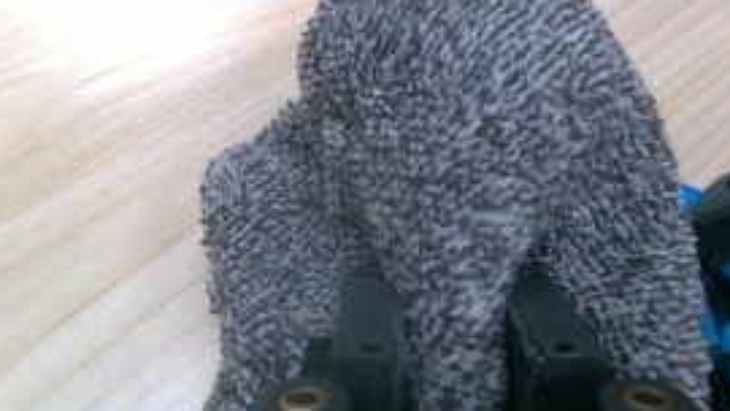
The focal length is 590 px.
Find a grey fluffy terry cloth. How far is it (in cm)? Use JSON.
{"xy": [463, 158], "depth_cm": 7.7}
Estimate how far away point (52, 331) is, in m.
0.13
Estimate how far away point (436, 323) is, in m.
0.08
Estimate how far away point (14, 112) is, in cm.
15.4
